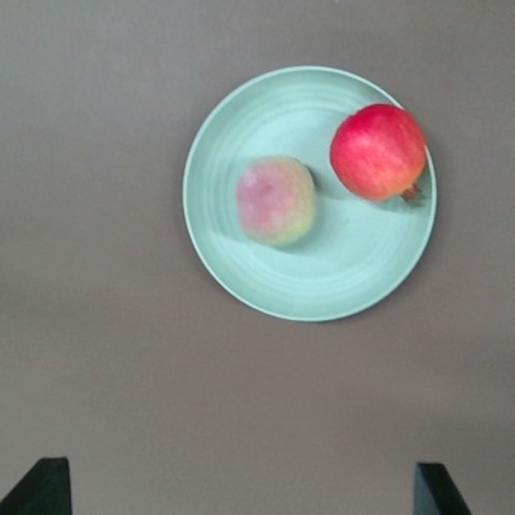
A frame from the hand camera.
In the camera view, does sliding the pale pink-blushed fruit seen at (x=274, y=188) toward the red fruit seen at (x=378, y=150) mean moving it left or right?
right
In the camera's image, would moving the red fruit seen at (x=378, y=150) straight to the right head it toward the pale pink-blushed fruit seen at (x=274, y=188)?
no
